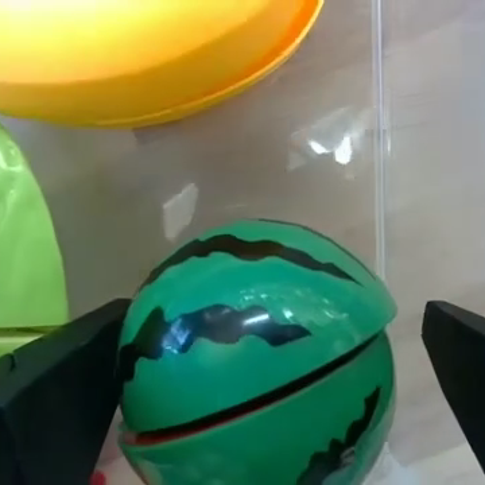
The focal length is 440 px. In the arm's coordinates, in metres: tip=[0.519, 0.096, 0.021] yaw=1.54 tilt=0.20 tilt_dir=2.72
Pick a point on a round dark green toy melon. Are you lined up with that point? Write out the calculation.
Round dark green toy melon: at (256, 357)
Spot straight below the gripper: (290, 322)
Gap right in the picture ≈ -0.012 m
Gap up in the picture ≈ 0.006 m, ignoring height (the point only appears below the landing spot because of the viewpoint)
Picture right, in the arm's axes = (cos(yaw), sin(yaw)) = (cos(1.54), sin(1.54)) = (0.031, 1.000)
Picture up, in the arm's axes = (-sin(yaw), cos(yaw)) = (-1.000, 0.031)
Move = gap right × picture right + gap up × picture up = -0.012 × (0.031, 1.000) + 0.006 × (-1.000, 0.031) = (-0.006, -0.012) m
New position = tip + move = (0.519, 0.096) + (-0.006, -0.012) = (0.513, 0.084) m
Distance to move = √((-0.006)² + (-0.012)²) = 0.013 m
Lined up (within 0.02 m)? 0.013 < 0.02, so yes
